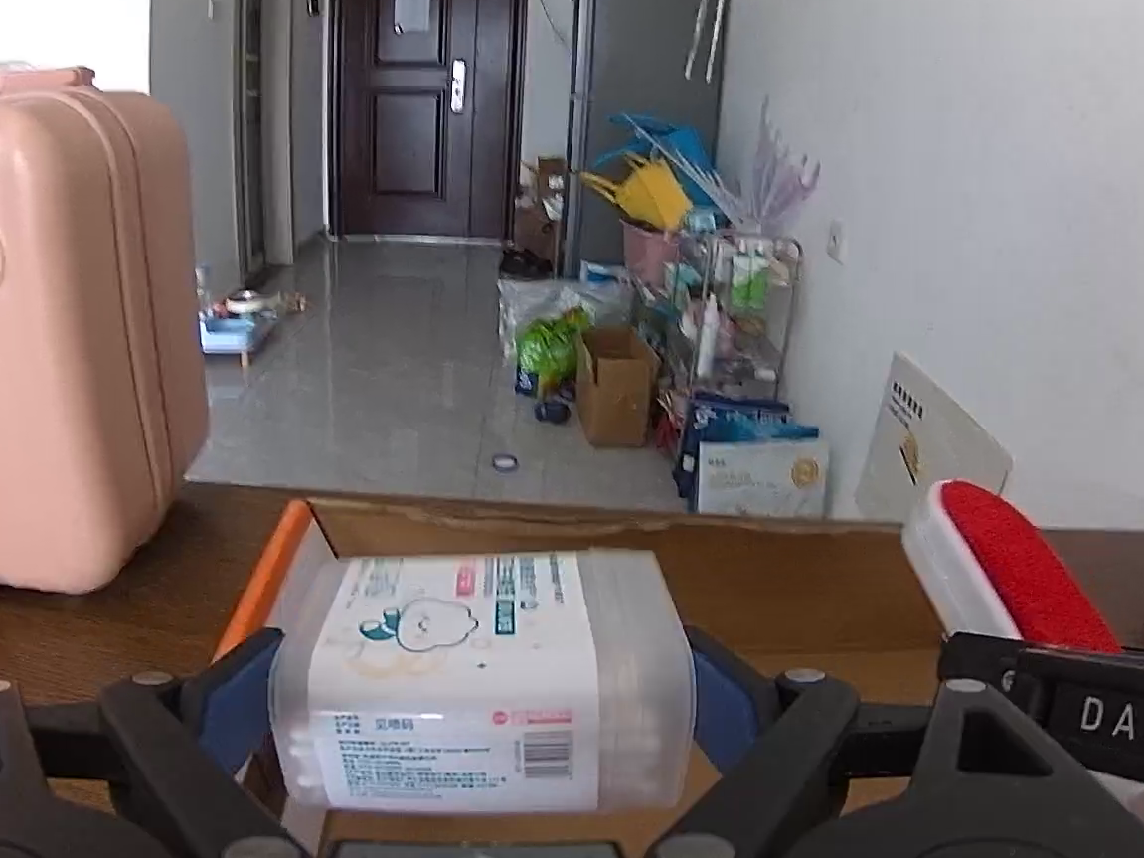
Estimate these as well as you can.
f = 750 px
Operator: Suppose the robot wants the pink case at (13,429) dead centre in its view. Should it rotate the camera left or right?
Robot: left
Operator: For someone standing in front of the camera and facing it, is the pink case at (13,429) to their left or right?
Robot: right
